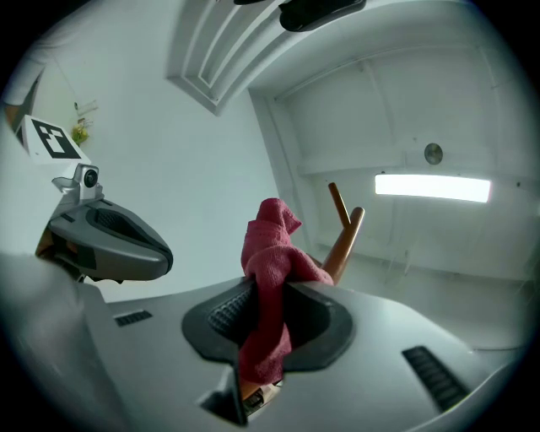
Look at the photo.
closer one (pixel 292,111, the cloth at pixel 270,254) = cloth at pixel 270,254
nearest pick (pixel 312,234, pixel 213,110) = pixel 213,110
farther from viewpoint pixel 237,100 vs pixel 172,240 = pixel 237,100
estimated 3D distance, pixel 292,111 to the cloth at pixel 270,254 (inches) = 79.7
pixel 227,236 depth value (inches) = 40.9
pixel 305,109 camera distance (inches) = 52.1
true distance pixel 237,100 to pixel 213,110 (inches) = 11.1
